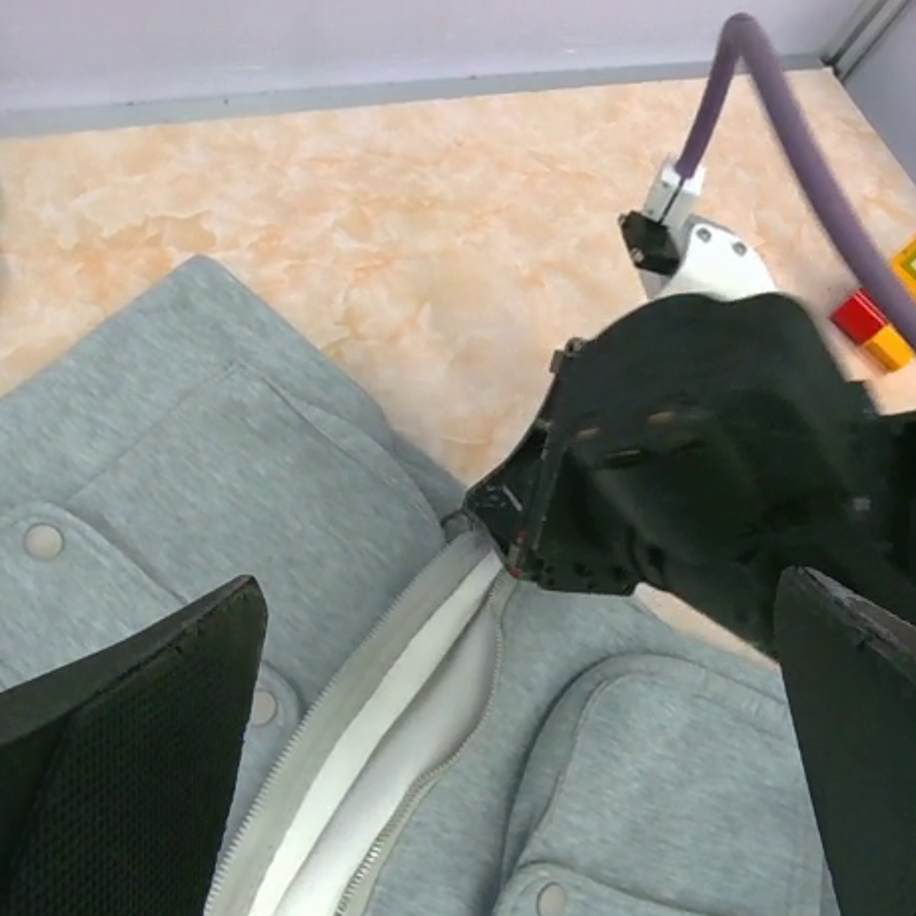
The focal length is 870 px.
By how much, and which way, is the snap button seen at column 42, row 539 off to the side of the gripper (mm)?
left: 204
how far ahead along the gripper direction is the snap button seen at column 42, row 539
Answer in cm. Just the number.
13
